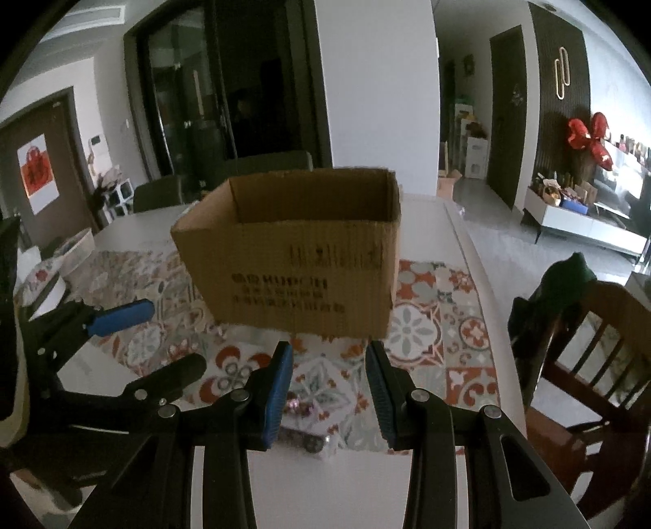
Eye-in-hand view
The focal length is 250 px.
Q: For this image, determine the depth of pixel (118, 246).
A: 601 millimeters
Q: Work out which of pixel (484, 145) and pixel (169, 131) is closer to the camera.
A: Pixel (169, 131)
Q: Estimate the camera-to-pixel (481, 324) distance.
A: 272 millimeters
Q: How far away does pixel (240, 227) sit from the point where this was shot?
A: 200 millimeters
